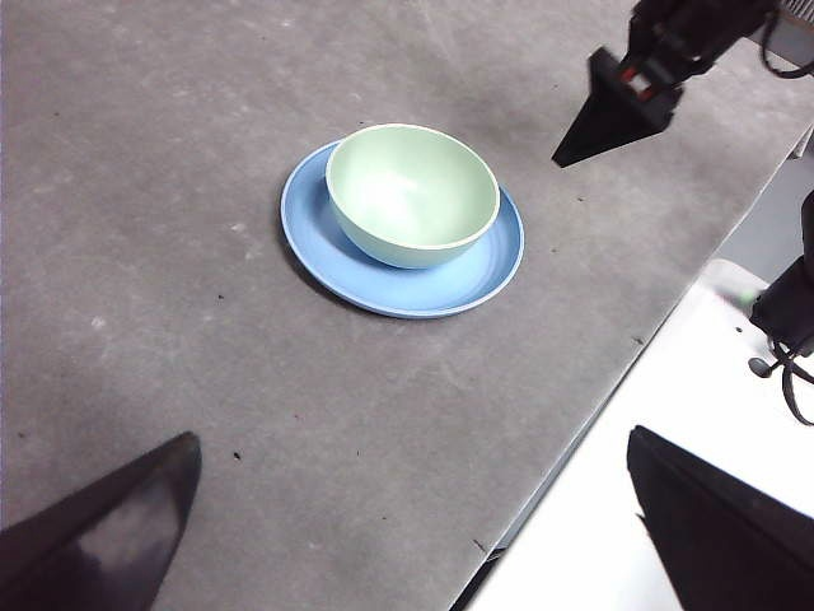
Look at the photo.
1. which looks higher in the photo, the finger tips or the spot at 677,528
The finger tips
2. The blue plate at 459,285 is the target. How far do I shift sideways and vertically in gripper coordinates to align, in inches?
Right by 1.3 in, down by 2.9 in
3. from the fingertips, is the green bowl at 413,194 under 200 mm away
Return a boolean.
False
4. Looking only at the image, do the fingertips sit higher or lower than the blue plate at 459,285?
Lower
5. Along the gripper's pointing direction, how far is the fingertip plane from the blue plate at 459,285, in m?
About 0.332 m
